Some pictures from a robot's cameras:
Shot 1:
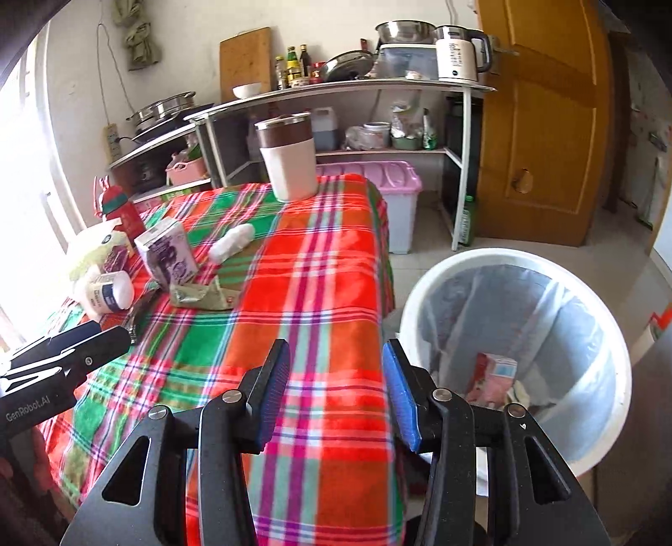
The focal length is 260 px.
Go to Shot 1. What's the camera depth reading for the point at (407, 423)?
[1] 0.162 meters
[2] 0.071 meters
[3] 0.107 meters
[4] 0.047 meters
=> 2
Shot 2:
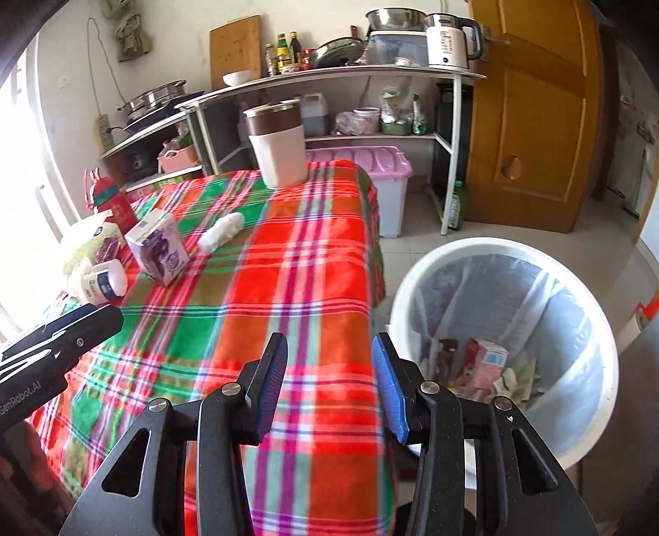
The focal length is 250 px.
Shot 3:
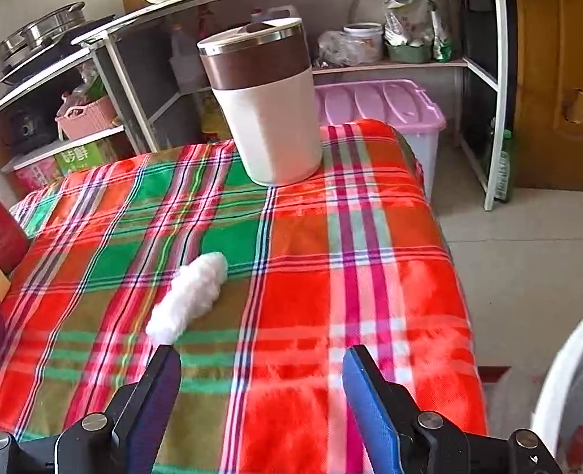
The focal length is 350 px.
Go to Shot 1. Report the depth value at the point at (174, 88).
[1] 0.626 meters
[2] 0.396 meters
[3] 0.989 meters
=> 3
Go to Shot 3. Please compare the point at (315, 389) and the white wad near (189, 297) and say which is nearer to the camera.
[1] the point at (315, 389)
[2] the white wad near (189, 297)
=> 1
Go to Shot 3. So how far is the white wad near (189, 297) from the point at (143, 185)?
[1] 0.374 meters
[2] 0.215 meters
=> 2
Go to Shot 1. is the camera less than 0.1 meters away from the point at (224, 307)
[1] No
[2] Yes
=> 1
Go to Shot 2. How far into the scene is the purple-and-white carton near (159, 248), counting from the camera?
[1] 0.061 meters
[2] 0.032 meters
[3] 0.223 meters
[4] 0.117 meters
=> 3
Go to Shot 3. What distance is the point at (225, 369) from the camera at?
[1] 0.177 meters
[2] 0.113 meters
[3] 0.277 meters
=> 1
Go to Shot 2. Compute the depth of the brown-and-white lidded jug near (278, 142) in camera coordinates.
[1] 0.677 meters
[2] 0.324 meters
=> 2
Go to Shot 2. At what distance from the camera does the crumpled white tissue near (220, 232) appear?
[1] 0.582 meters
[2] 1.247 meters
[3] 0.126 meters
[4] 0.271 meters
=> 4
